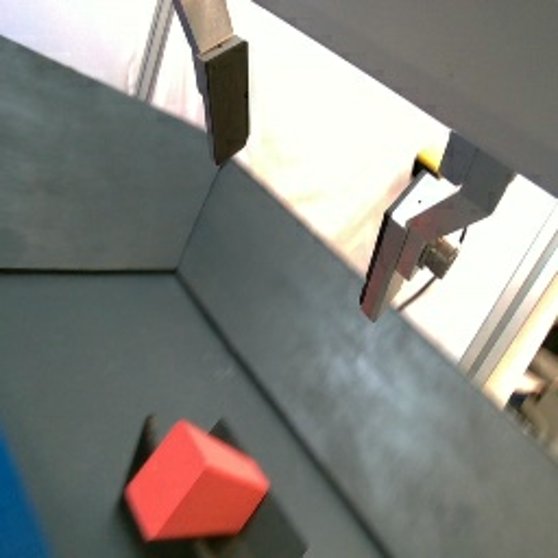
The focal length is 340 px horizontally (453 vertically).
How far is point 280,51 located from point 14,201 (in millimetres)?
540

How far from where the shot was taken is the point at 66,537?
0.241 m

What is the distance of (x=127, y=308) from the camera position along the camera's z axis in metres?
0.453

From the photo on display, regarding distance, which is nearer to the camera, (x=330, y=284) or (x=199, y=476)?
(x=199, y=476)

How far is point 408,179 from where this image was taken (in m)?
0.582

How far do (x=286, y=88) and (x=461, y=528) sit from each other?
0.634 meters

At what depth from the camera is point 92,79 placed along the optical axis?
18.74 inches

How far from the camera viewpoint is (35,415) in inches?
11.44

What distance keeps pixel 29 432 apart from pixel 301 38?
67.0 cm

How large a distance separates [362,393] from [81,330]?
34.9 centimetres

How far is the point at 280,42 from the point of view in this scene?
715mm

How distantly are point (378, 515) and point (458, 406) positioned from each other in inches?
5.88

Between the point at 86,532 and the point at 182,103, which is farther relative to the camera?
the point at 182,103

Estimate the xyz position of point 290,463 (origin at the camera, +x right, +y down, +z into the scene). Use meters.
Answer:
(0.022, 0.163, 0.406)

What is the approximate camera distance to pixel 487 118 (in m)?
0.062

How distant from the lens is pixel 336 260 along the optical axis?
548 mm

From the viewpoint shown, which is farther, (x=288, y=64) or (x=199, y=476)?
(x=288, y=64)

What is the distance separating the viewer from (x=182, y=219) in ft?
1.922

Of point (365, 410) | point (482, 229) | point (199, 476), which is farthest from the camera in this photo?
point (482, 229)

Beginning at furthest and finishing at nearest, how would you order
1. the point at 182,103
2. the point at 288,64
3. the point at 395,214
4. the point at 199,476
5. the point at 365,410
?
the point at 182,103, the point at 288,64, the point at 365,410, the point at 199,476, the point at 395,214

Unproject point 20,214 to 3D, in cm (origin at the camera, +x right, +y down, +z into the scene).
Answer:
(-29.3, -5.8, 39.3)

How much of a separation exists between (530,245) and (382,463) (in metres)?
0.305

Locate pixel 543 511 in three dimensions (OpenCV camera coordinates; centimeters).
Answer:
(30.2, 19.2, 37.8)
